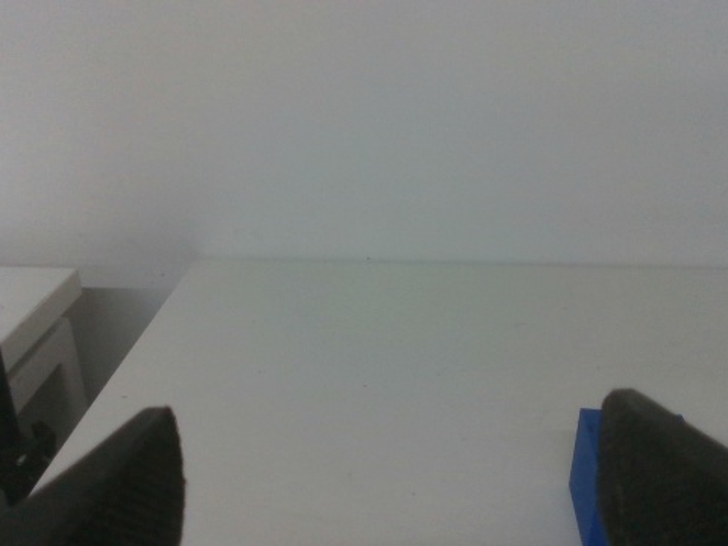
Tell me how far into the scene pixel (x=487, y=516) sits, measured from the camera.
Options: 71.1 centimeters | 18.5 centimeters | 9.5 centimeters | 36.3 centimeters
=> 36.3 centimeters
how far apart pixel (x=487, y=516) and pixel (x=169, y=517)
Options: 50.8 centimeters | 8.8 centimeters | 15.8 centimeters | 28.4 centimeters
=> 28.4 centimeters
So how far is pixel (x=602, y=348) from pixel (x=293, y=64)?
Options: 57.9 centimeters | 99.2 centimeters | 33.8 centimeters | 169.8 centimeters
=> 33.8 centimeters
How distant is pixel (x=179, y=99) from pixel (x=252, y=61)?
Options: 3.3 centimeters | 7.4 centimeters | 5.0 centimeters | 11.0 centimeters
=> 7.4 centimeters
Which is closest to the camera between pixel (x=169, y=517) and pixel (x=179, y=99)?
Options: pixel (x=179, y=99) | pixel (x=169, y=517)
=> pixel (x=169, y=517)
Give me the range from the camera to pixel (x=252, y=61).
Options: 120.2 centimeters | 58.0 centimeters
=> 58.0 centimeters
What's the z-distance of pixel (x=293, y=64) from the camera?
Options: 38.6 centimeters | 57.9 centimeters
=> 57.9 centimeters
